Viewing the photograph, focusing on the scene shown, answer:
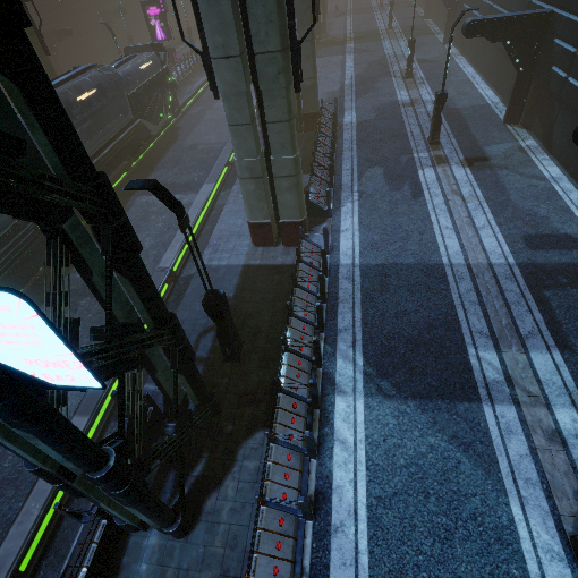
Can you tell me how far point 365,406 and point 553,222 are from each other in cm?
1024

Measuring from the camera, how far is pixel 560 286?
1120 cm

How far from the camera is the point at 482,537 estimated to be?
282 inches

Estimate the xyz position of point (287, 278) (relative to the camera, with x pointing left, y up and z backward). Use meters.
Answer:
(0.07, 0.40, -12.81)

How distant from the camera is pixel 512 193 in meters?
14.8

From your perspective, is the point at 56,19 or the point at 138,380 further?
the point at 56,19

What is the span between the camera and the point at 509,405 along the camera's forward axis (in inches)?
349

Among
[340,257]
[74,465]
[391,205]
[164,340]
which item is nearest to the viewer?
[74,465]

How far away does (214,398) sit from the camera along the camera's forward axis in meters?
9.05

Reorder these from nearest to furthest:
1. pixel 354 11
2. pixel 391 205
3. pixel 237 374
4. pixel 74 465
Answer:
pixel 74 465 < pixel 237 374 < pixel 391 205 < pixel 354 11

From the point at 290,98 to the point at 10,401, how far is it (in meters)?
9.84

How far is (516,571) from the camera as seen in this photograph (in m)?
6.76

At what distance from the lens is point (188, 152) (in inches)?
955

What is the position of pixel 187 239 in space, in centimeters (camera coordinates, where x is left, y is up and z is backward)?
(214, 105, -756)

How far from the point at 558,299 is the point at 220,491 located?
1068 centimetres

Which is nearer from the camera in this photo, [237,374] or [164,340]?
[164,340]

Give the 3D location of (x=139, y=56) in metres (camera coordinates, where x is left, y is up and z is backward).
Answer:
(10.10, 15.78, -23.81)

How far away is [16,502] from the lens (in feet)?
31.4

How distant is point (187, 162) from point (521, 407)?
856 inches

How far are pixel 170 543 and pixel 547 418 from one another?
8712mm

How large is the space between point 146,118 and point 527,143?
70.5ft

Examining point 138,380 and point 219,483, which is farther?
point 219,483

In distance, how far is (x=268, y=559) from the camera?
675 cm
